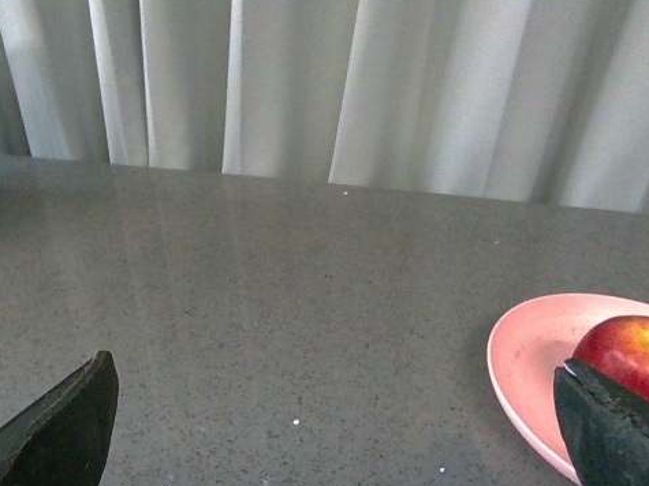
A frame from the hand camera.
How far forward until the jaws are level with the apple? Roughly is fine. About 205 millimeters.
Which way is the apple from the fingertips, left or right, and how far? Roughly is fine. Right by 233 millimeters.
